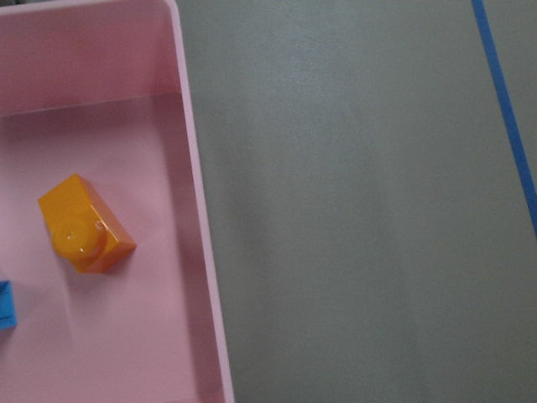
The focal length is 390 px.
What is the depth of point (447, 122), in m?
0.312
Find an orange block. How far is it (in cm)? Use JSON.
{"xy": [88, 235], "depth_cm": 22.4}
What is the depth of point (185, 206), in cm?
28.8
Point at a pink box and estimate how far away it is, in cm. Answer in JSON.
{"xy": [96, 105], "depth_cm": 29.7}
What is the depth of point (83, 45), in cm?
23.3
